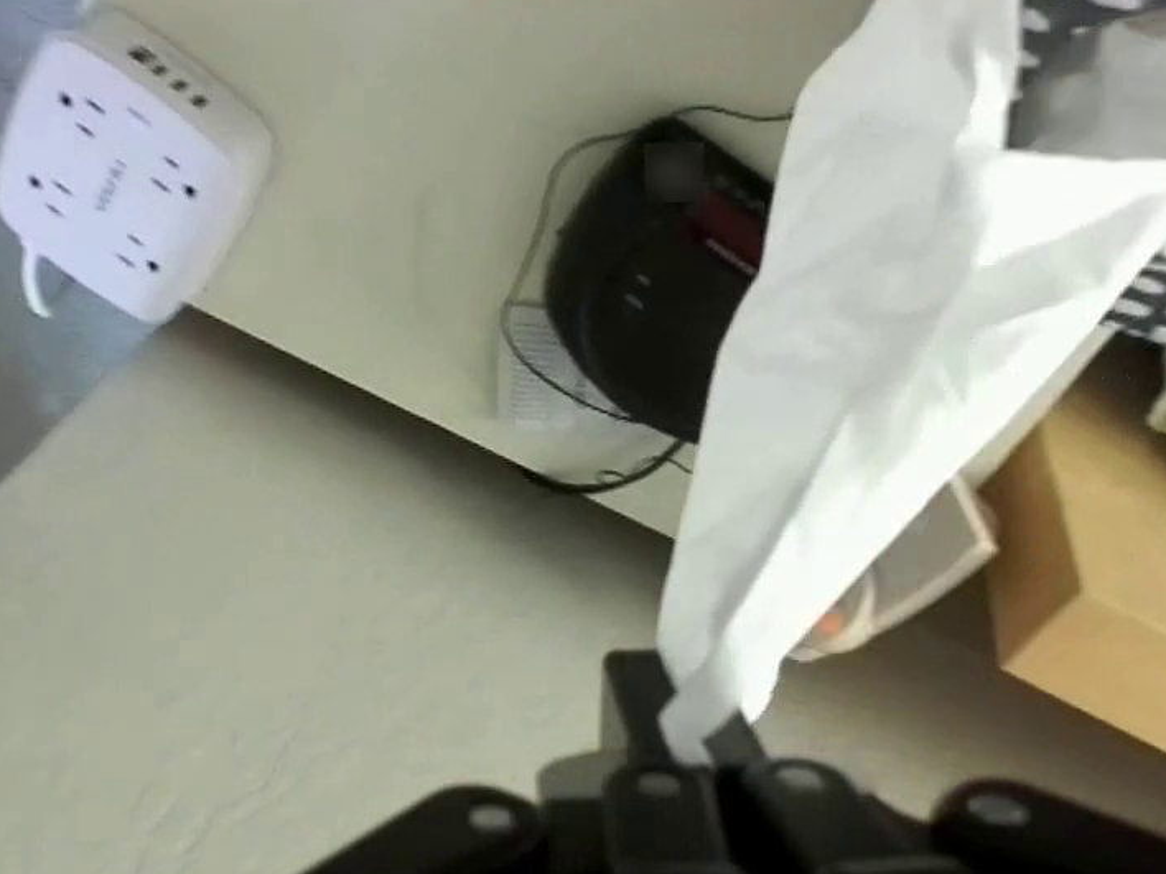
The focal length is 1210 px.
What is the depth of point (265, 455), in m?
0.62
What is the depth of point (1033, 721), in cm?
63.3
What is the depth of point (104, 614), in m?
0.54
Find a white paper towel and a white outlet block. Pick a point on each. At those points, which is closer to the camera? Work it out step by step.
White paper towel: at (959, 247), depth ≈ 13.8 cm
White outlet block: at (132, 160), depth ≈ 53.0 cm
Compare the depths: 13.8 < 53.0
Closer to the camera: white paper towel
